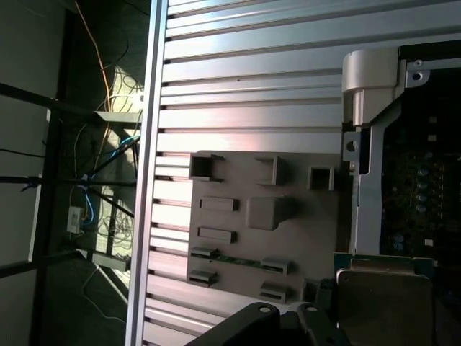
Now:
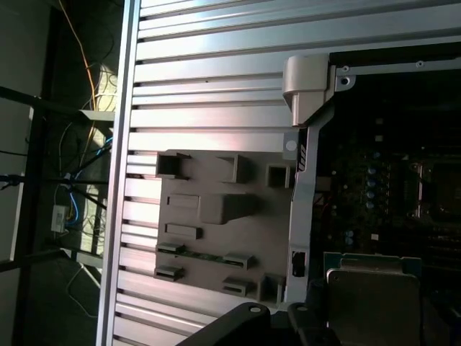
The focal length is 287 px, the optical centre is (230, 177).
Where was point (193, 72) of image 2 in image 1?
[225, 70]
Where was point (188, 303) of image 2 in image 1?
[220, 309]
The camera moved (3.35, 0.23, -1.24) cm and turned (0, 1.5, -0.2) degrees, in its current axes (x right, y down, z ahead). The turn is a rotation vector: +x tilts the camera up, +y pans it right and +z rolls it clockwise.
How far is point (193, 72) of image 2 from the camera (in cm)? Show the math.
In image 1: (225, 70)
Lens distortion: small
With the camera's turn undone = (225, 70) rotated by (0, -1.5, 0.2) degrees = (218, 70)
Shift in x = 218 − 193 = 25 px
Pixels from centre = 218 − 230 = -12 px
Depth = (focal length × move right − pixels from centre × move ahead) ÷ shift = (287 × 3.35 − (-12) × (-1.24)) ÷ 25 = (961.45 − 14.88) ÷ 25 = 946.57 ÷ 25 = 37.9 cm
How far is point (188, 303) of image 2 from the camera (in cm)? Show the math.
In image 1: (220, 309)
Lens distortion: small
With the camera's turn undone = (220, 309) rotated by (0, -1.5, 0.2) degrees = (212, 309)
Shift in x = 212 − 188 = 24 px
Pixels from centre = 212 − 230 = -18 px
Depth = (focal length × move right − pixels from centre × move ahead) ÷ shift = (287 × 3.35 − (-18) × (-1.24)) ÷ 24 = (961.45 − 22.32) ÷ 24 = 939.13 ÷ 24 = 39.1 cm
